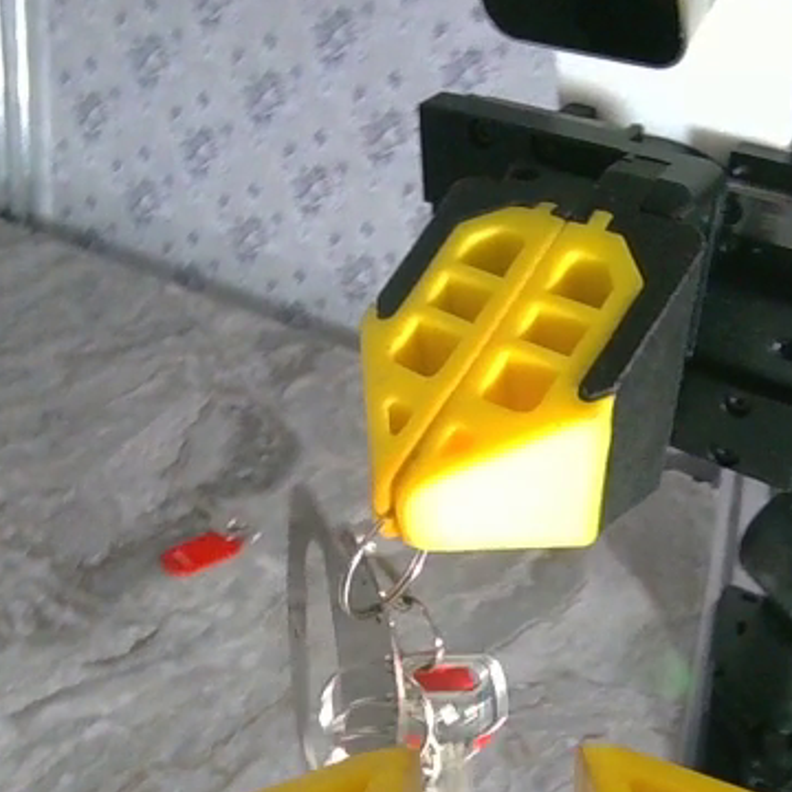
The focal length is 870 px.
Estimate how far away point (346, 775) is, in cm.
8.3
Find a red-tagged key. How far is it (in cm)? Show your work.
Location: (212, 548)
Opposite edges: (166, 567), (237, 537)
Size in the image = √((237 − 166)² + (567 − 537)²) = 77 px
Actual size ≈ 4.4 cm
Depth = focal length × actual size / size in the image = 870 × 4.4 / 77 = 49.7 cm
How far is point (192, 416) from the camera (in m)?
0.601
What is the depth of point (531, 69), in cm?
67.7
